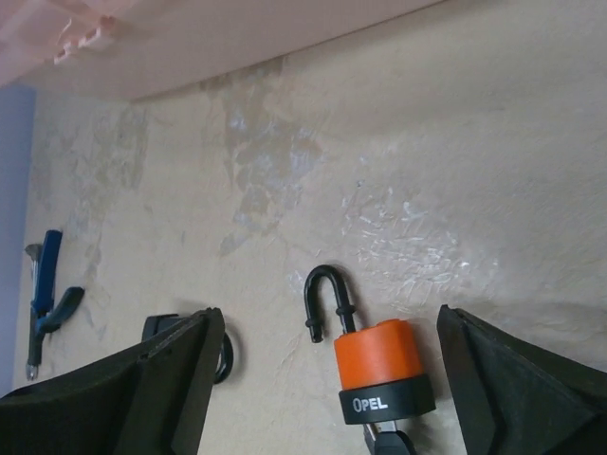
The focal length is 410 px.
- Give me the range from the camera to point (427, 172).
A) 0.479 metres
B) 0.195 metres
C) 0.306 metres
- B
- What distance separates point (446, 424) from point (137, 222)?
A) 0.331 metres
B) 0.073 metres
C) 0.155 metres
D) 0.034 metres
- A
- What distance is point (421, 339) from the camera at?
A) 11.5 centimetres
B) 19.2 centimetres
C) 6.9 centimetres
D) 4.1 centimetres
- B
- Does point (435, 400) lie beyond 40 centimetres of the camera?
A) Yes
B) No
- B
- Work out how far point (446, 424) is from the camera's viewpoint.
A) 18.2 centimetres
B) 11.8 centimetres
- A
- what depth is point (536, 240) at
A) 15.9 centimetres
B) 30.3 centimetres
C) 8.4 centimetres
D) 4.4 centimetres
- A
